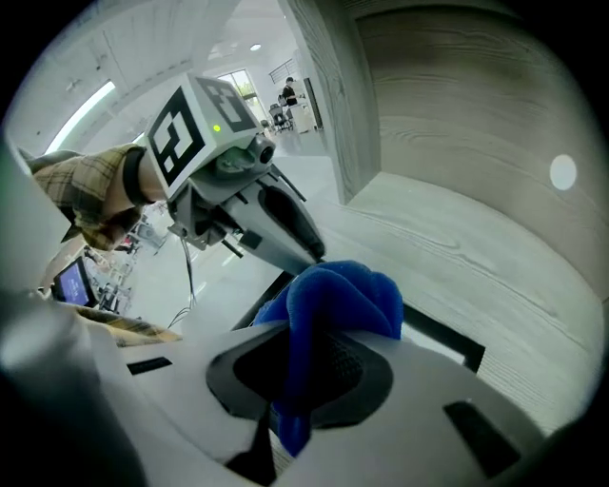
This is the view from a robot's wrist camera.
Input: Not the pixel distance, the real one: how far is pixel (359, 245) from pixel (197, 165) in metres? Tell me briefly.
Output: roughly 0.169 m
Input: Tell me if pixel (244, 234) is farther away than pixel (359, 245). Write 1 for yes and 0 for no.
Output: 0
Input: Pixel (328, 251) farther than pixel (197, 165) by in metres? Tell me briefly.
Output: It's 0.108 m farther away.
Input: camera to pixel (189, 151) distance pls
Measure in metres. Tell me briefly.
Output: It's about 0.062 m away.
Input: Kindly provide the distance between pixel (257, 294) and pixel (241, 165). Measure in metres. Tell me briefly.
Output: Close to 0.137 m.
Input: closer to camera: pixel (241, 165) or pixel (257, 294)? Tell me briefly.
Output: It looks like pixel (241, 165) is nearer.
